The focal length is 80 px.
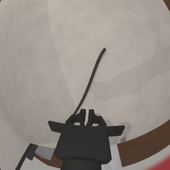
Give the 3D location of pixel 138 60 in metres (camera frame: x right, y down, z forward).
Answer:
(0.122, -0.056, 0.144)

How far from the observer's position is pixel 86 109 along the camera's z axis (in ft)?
0.63

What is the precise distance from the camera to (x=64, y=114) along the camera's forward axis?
0.680 ft

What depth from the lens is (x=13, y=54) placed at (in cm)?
17.4

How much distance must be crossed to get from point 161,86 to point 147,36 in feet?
0.49

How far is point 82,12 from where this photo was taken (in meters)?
0.13

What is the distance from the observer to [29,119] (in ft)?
0.80

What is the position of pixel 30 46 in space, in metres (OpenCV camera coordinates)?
(-0.154, -0.103, 0.162)

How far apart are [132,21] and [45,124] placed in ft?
1.32

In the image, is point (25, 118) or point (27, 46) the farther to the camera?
point (25, 118)

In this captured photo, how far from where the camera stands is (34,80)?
0.19 metres

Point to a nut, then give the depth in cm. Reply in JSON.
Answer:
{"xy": [123, 139], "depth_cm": 21.1}

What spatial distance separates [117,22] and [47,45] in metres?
0.17

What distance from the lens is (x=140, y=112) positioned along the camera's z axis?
0.593 feet

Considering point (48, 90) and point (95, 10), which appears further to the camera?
point (48, 90)

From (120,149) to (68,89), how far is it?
2.12 metres

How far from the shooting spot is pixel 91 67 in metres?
0.16

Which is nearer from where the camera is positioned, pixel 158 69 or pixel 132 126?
pixel 158 69
